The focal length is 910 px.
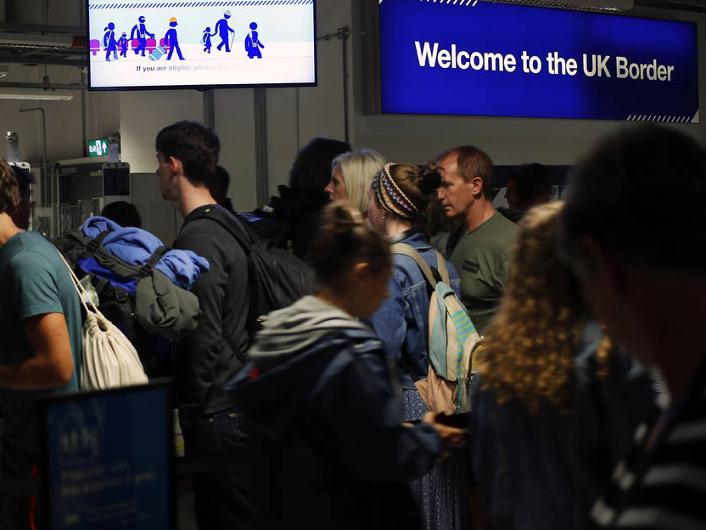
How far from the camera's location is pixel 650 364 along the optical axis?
34.9 inches

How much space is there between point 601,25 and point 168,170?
7.56 meters

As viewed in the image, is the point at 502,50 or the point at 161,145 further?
the point at 502,50

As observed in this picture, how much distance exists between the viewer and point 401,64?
8.49 metres

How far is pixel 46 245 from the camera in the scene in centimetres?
250

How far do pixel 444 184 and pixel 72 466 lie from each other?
2.39m

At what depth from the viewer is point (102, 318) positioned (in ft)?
8.73

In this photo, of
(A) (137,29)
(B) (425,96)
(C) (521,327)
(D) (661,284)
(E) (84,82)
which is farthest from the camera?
(E) (84,82)

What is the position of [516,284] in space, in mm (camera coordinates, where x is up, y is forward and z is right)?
(-39, 1885, 337)

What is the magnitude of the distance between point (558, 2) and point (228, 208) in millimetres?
5578

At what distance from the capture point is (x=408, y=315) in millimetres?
2968

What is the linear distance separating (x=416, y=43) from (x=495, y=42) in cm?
90

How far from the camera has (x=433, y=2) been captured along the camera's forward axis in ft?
28.2

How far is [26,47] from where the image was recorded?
11182mm

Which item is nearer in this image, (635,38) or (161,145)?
(161,145)

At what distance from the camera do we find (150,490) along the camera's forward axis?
1700mm

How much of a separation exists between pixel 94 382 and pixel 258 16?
3874 millimetres

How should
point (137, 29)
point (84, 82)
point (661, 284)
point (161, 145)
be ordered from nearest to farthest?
point (661, 284) < point (161, 145) < point (137, 29) < point (84, 82)

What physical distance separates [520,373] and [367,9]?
283 inches

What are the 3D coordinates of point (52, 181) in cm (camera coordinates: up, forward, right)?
(168, 1834, -603)

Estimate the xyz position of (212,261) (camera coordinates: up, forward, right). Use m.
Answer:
(0.01, 3.04, -0.47)

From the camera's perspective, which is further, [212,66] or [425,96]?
[425,96]

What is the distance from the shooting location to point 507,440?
74.4 inches
